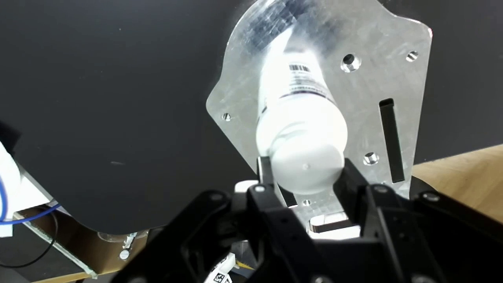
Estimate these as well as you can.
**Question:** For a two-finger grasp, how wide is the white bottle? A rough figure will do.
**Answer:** roughly 2 in

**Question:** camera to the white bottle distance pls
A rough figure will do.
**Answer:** Maybe 6 in.

